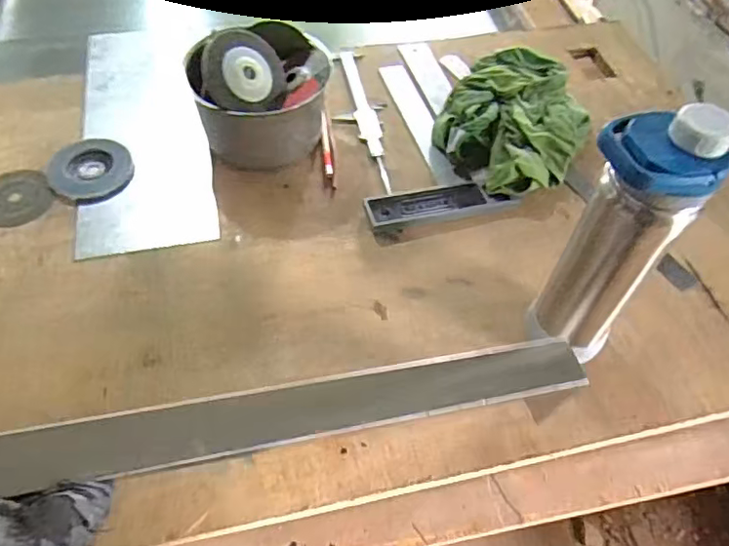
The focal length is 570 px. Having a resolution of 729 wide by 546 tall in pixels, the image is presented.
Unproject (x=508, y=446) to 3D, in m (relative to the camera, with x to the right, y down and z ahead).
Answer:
(0.130, 0.156, 0.518)

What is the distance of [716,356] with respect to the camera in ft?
1.89

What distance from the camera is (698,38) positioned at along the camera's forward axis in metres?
1.26

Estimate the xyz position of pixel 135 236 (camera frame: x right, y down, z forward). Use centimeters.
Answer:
(-25.7, -4.1, 64.3)

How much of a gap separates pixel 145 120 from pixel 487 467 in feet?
2.00

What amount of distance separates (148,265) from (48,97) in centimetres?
33.0

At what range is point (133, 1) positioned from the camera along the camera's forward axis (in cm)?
200.2

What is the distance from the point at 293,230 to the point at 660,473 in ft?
1.51

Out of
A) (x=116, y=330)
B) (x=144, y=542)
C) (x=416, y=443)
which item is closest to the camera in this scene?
(x=144, y=542)

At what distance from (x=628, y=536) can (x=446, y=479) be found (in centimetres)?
102.7

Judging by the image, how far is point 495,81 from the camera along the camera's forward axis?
0.75 m

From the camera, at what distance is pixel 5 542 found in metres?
0.26

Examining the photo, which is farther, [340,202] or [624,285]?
[340,202]

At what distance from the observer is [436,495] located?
0.55 meters

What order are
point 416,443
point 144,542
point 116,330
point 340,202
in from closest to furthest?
point 144,542 → point 416,443 → point 116,330 → point 340,202

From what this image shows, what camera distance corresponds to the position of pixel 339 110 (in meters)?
0.77

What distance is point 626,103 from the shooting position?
0.82m

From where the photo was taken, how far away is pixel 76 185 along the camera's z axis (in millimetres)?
669

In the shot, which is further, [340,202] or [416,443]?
[340,202]

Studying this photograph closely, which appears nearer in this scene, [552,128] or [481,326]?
[481,326]

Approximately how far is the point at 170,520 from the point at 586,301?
1.282ft

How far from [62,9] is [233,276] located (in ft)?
5.91

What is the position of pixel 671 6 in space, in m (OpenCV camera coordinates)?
(0.701, -0.609, 1.311)
